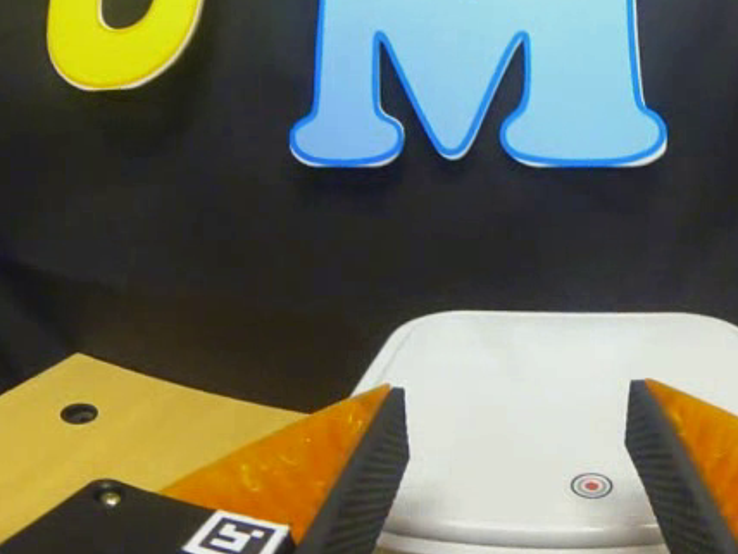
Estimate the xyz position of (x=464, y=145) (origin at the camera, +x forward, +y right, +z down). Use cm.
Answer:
(45.6, 8.1, -12.7)

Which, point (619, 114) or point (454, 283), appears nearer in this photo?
point (619, 114)

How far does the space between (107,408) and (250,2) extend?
0.598 meters

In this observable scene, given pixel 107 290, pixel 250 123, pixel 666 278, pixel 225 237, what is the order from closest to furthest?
pixel 666 278 < pixel 250 123 < pixel 225 237 < pixel 107 290

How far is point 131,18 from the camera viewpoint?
1.737 ft

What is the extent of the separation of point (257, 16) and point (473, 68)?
0.231m

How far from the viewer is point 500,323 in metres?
0.311

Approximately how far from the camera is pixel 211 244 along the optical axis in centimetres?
60.4

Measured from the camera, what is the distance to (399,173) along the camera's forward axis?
1.628ft

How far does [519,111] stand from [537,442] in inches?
12.97

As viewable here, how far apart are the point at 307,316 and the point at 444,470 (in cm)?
42.4

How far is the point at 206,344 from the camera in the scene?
2.227ft

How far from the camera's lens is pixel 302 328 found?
612mm

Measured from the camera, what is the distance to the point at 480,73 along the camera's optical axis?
0.423 meters

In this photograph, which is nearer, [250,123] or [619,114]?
[619,114]

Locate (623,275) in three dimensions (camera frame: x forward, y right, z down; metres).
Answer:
(0.479, 0.235, 0.005)

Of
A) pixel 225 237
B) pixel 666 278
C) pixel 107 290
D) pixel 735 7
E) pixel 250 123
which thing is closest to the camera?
pixel 735 7

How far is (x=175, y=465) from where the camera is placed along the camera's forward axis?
57.7 centimetres

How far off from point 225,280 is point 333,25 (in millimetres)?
334

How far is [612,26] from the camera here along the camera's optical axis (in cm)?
37.3

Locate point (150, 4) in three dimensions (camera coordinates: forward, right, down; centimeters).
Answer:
(51.7, -26.6, -31.7)

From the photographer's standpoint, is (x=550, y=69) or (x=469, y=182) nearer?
(x=550, y=69)

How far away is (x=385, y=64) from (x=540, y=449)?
388mm
